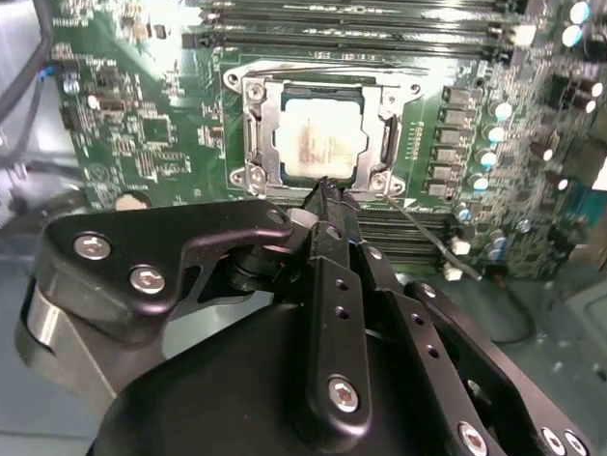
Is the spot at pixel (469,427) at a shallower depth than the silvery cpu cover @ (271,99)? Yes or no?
yes
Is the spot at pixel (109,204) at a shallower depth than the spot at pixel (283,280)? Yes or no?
no
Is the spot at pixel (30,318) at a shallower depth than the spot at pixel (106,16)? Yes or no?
yes
